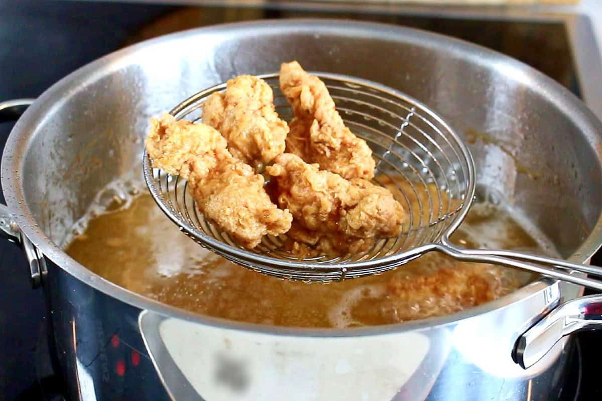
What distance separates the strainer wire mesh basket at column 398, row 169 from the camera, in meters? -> 0.535 meters.
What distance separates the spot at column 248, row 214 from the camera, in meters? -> 0.433 meters.
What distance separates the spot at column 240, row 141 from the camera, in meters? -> 0.462 meters.
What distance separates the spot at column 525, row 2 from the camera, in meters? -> 0.673 meters.
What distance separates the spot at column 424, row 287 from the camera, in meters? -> 0.481 meters.
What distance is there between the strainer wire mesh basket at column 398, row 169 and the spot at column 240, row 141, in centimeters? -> 10.4 centimeters.
